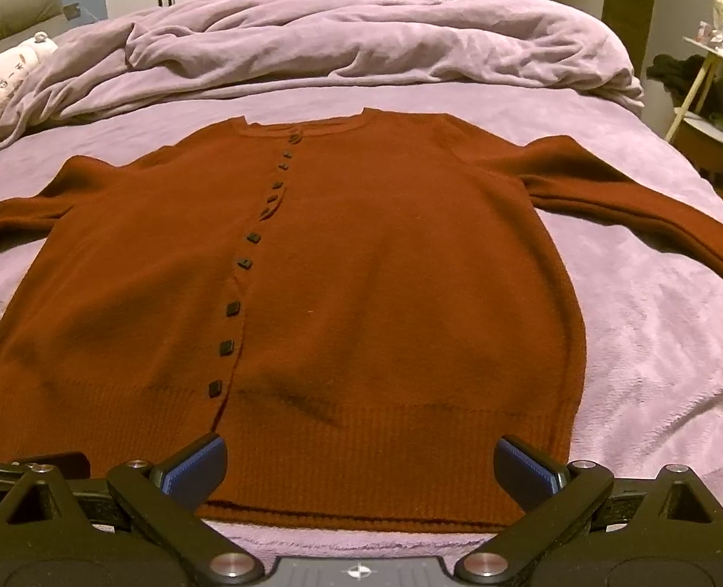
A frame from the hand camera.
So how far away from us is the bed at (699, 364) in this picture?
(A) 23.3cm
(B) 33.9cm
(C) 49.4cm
A
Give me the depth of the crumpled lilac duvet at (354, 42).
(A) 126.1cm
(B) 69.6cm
B
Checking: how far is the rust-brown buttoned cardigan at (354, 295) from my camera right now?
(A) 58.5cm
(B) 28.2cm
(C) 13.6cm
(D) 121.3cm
B
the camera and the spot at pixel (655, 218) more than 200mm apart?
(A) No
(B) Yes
B
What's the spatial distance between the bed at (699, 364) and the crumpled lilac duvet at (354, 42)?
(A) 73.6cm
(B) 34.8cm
A
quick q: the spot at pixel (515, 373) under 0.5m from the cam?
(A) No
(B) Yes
B
